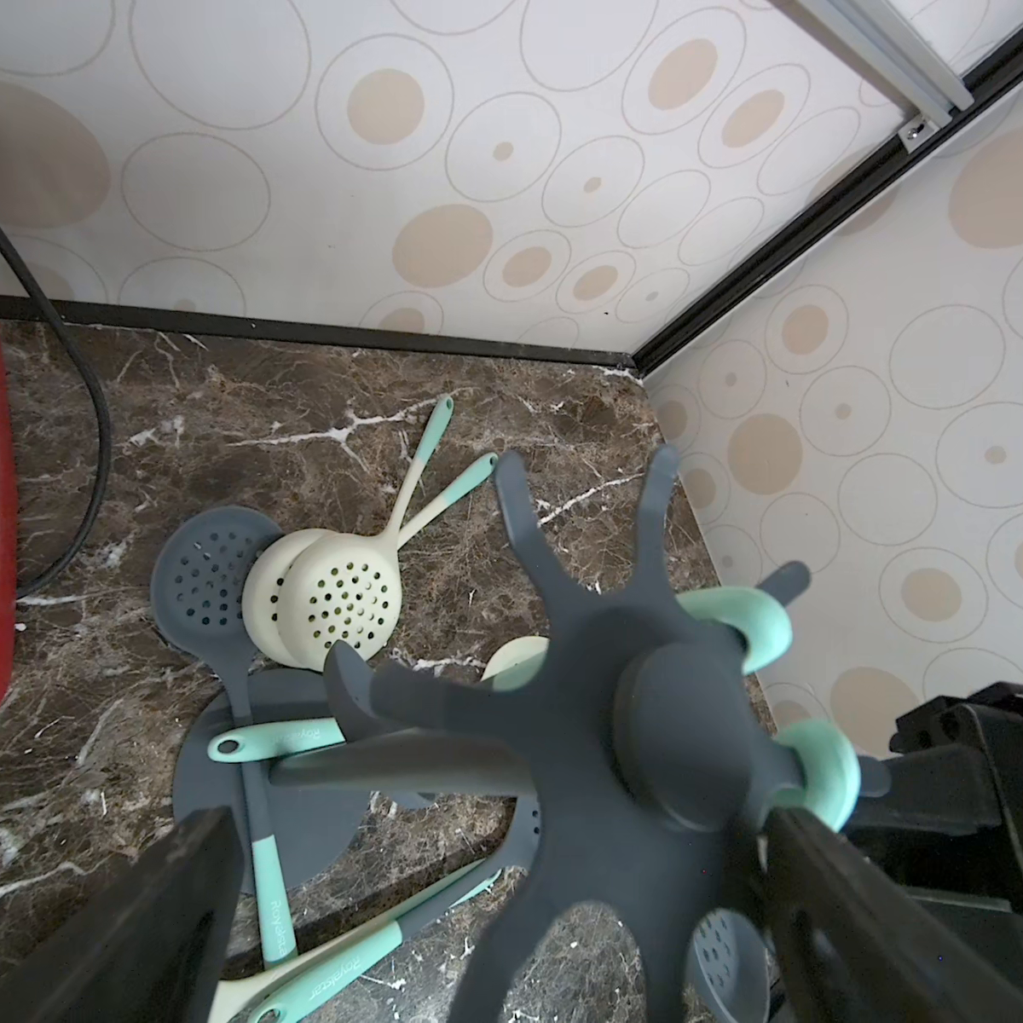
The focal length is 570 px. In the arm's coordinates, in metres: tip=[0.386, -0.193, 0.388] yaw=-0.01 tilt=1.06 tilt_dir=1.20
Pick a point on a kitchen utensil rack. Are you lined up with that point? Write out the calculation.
Kitchen utensil rack: pixel (660, 735)
Where the gripper would land if lowered vertically: (196, 832)
Gap right in the image ≈ 0.020 m
Gap up in the image ≈ 0.013 m
Image right, in the arm's axes = (cos(yaw), sin(yaw)) = (cos(-0.01), sin(-0.01)) = (1.000, -0.010)
Image up, in the arm's axes = (-sin(yaw), cos(yaw)) = (0.010, 1.000)
Move = gap right · image right + gap up · image up = 0.020 · (1.000, -0.010) + 0.013 · (0.010, 1.000) = (0.020, 0.013) m
New position = tip + move = (0.386, -0.193) + (0.020, 0.013) = (0.406, -0.180) m
Distance to move = √(0.020² + 0.013²) = 0.024 m
Lined up (within 0.02 m)? 0.024 ≥ 0.02, so no
